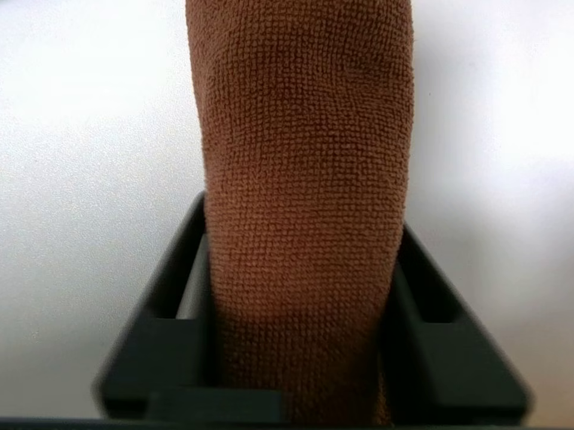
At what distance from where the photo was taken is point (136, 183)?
0.444ft

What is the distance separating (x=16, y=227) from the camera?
0.126m

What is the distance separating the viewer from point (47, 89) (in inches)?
5.10

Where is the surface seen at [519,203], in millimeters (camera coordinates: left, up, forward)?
(-97, 5, 170)

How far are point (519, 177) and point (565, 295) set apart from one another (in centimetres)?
5.4

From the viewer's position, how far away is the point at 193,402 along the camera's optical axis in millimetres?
64

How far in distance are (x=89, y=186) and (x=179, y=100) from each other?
0.045 meters

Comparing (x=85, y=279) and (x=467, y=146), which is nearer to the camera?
(x=85, y=279)

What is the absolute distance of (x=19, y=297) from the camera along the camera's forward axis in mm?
125

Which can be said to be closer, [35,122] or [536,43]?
[35,122]

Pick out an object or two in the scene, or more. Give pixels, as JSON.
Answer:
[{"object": "towel roll", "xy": [303, 149]}]

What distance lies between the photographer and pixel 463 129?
165mm

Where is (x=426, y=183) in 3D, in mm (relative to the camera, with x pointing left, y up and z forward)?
(-55, 13, 161)

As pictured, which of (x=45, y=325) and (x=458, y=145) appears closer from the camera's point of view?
(x=45, y=325)

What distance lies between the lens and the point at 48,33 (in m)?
0.130

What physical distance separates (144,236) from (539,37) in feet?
0.603

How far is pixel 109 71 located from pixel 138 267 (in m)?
0.071

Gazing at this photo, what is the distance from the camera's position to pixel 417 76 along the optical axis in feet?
0.529
